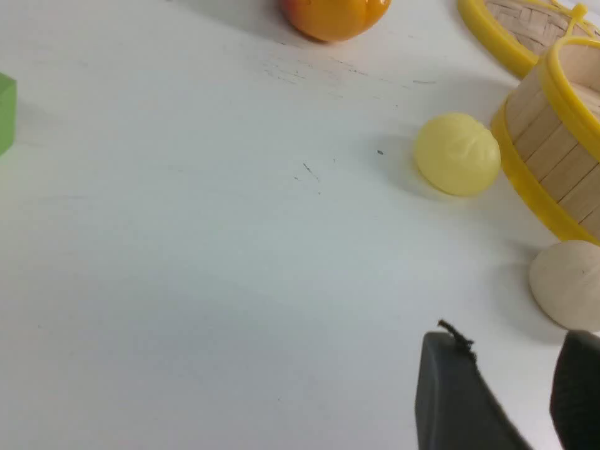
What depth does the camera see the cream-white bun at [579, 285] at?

29.5 centimeters

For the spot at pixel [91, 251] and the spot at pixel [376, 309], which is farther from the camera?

the spot at pixel [376, 309]

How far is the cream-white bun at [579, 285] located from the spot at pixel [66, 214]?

25.1 centimeters

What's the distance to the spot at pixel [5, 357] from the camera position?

18.4 centimeters

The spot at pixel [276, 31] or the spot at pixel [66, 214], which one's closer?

the spot at pixel [66, 214]

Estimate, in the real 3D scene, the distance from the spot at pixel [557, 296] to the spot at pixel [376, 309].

10.7 centimeters

